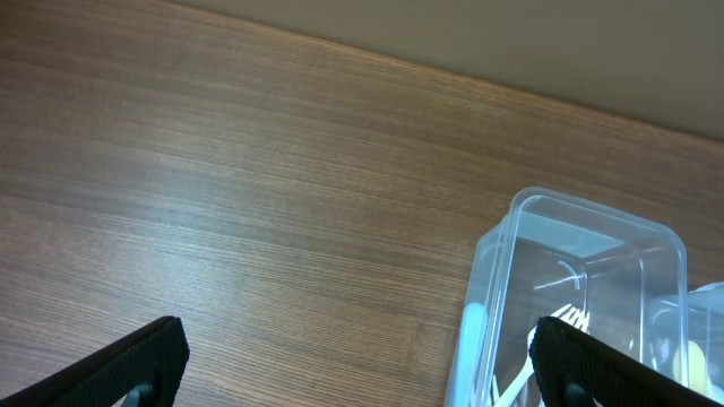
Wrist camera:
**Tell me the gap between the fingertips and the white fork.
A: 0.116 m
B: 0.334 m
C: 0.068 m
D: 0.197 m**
B: 0.334 m

